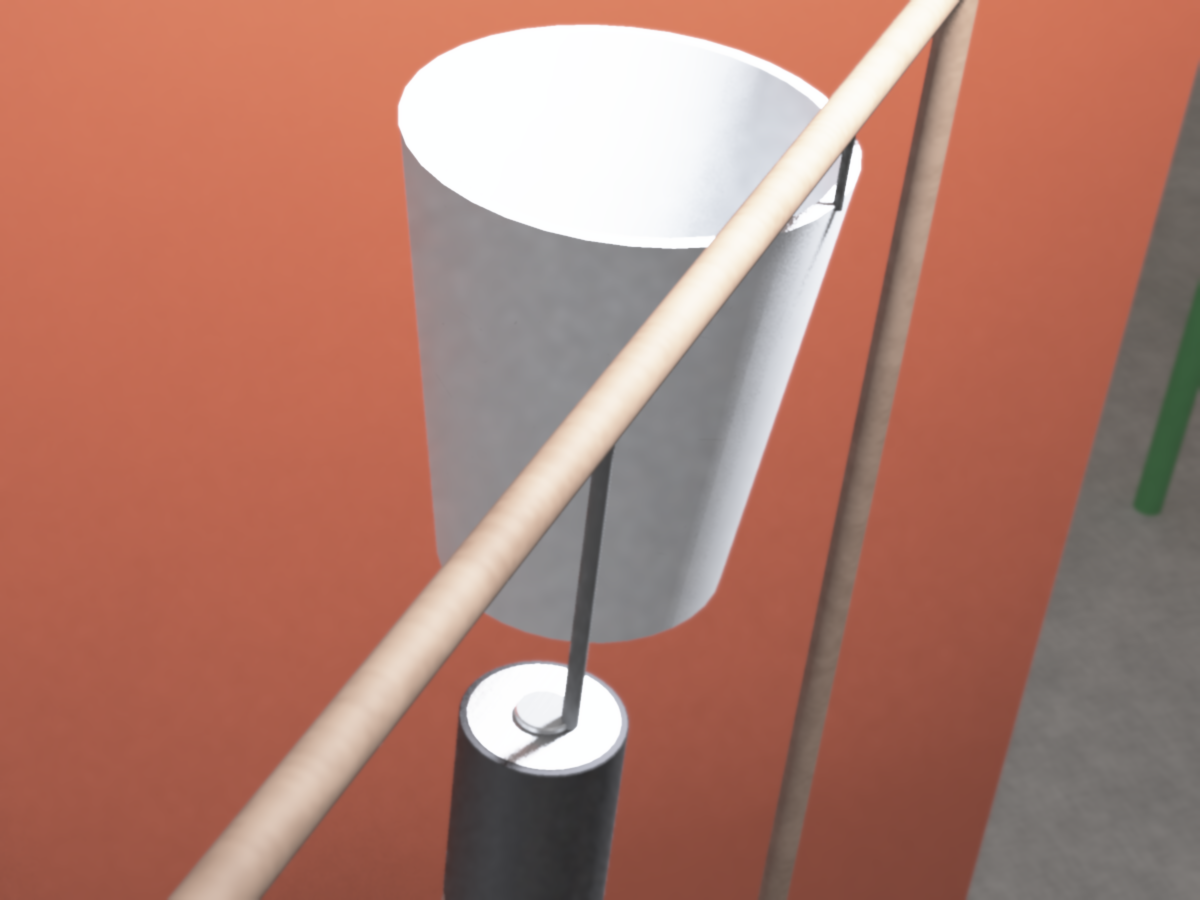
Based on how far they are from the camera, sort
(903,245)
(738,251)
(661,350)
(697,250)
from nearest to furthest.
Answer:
(661,350), (738,251), (697,250), (903,245)

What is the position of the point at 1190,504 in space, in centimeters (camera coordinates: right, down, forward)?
(56.9, 5.3, 223.9)

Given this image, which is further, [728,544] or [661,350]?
[728,544]

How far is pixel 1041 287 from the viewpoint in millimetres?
814

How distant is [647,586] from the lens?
456 mm

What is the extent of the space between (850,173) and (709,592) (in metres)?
0.097

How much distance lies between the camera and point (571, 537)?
17.49 inches

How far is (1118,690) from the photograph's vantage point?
200.0 centimetres

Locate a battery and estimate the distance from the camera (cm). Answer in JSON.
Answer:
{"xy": [533, 788], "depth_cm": 34.4}

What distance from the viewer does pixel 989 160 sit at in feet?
2.526

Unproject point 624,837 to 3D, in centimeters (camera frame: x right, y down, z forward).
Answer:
(0.9, 15.0, 89.9)

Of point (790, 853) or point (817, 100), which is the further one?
point (790, 853)

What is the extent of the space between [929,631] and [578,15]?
1.071 feet

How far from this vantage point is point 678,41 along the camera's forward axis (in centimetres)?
46.3

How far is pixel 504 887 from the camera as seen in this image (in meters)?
0.357

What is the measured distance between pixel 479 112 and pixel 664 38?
0.040 meters

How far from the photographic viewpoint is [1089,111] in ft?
2.542

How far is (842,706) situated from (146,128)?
1.284ft
